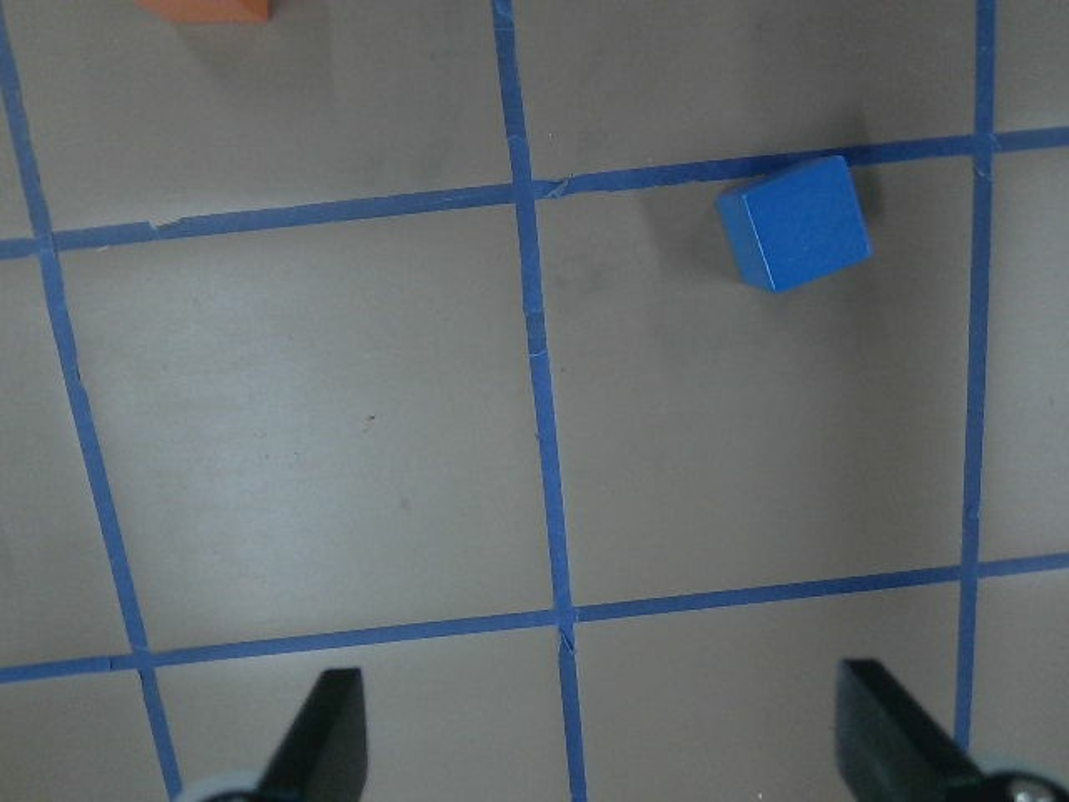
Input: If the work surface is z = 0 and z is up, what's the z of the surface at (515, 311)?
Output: 0 in
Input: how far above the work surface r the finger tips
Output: 10 in
